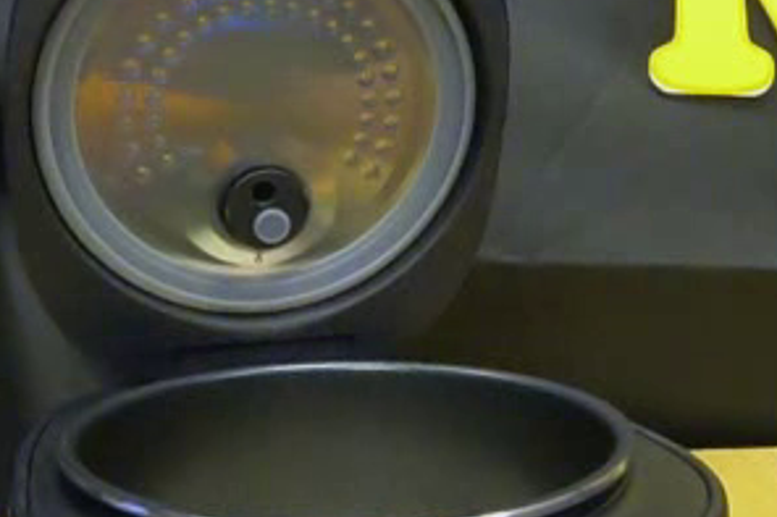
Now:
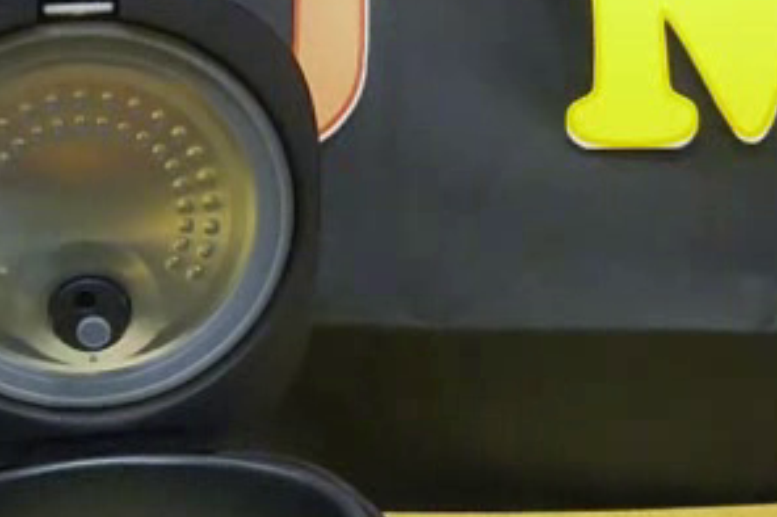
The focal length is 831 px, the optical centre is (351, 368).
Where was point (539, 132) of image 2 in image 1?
[622, 75]
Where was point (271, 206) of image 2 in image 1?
[455, 102]
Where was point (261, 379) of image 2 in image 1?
[429, 286]
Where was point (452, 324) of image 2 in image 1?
[542, 261]
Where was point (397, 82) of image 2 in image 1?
hidden
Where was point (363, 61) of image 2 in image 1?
hidden
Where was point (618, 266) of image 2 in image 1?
[702, 207]
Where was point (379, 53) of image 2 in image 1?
out of view
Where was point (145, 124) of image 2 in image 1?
[336, 12]
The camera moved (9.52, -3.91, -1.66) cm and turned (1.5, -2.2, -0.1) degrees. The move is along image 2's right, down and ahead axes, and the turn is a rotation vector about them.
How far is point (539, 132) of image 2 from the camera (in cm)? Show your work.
In image 1: (622, 75)
Lens distortion: too large to triangulate
Estimated depth ~ 62.4 cm
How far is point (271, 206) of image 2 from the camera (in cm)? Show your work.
In image 1: (455, 102)
Lens distortion: too large to triangulate
Estimated depth ~ 37.3 cm
